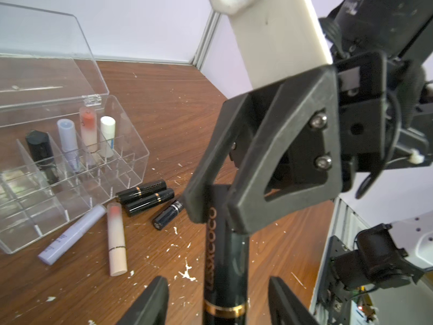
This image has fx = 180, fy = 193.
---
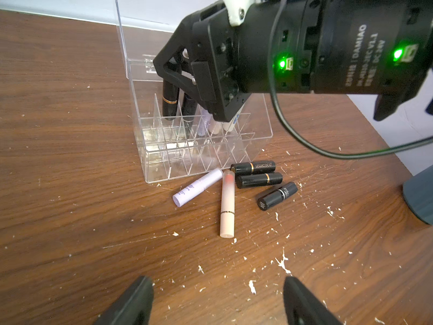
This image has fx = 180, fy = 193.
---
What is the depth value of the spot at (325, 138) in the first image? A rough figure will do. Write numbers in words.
Nine centimetres.
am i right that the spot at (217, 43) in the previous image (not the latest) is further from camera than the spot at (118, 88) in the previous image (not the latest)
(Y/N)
Y.
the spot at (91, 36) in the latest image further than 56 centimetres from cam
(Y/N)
N.
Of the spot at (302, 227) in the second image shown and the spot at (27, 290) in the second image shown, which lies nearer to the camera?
The spot at (27, 290) in the second image shown.
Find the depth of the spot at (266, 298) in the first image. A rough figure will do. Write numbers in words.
Twenty-nine centimetres.
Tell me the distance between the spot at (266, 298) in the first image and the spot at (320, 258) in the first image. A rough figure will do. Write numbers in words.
Nineteen centimetres.
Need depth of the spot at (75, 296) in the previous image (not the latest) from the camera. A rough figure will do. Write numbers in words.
Nineteen centimetres.
